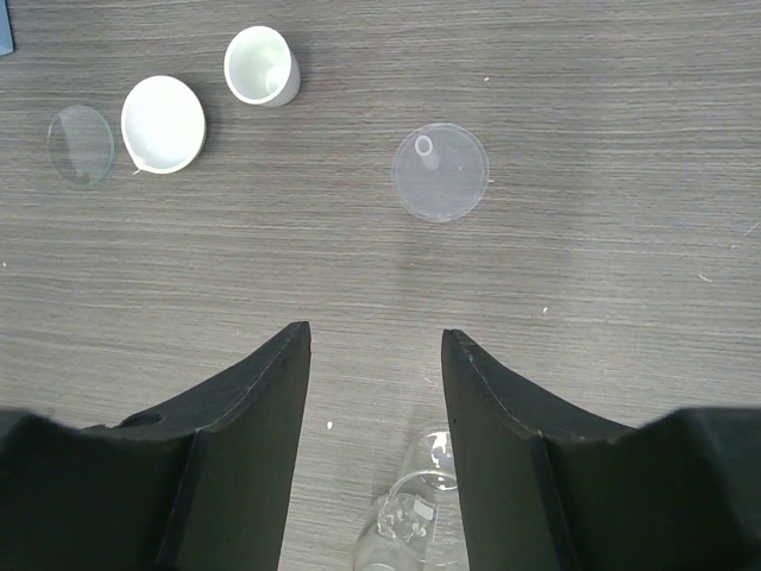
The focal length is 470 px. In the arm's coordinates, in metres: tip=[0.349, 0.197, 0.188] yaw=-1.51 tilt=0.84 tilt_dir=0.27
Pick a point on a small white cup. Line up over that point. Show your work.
Small white cup: pixel (263, 76)
Where the gripper would land: (433, 297)
Offset right in the image ≈ -0.111 m
Offset up in the image ≈ 0.144 m
Image right, in the arm's axes = (cos(yaw), sin(yaw)) = (cos(-1.51), sin(-1.51)) = (0.061, -0.998)
Image up, in the arm's axes = (-sin(yaw), cos(yaw)) = (0.998, 0.061)
Move = offset right · image right + offset up · image up = -0.111 · (0.061, -0.998) + 0.144 · (0.998, 0.061) = (0.137, 0.120) m
Goal = tip + move = (0.349, 0.197) + (0.137, 0.120) = (0.486, 0.317) m
Distance to move = √(0.137² + 0.120²) = 0.182 m
Lined up before the move (within 0.02 m)? 0.182 ≥ 0.02, so no
